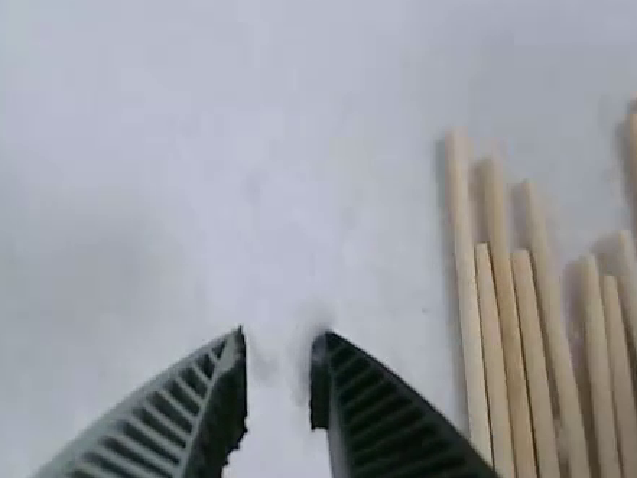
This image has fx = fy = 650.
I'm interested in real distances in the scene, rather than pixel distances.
- distance between the point at (553, 67) and the point at (12, 80): 6.9 inches
- real distance the point at (194, 386) to the point at (129, 195): 4.4 inches
- Distance (the point at (35, 337), the point at (65, 475)): 5.0 inches
- camera depth of the point at (35, 337): 7.9 inches
- excess range of the point at (12, 80) relative to the point at (194, 386): 4.1 inches
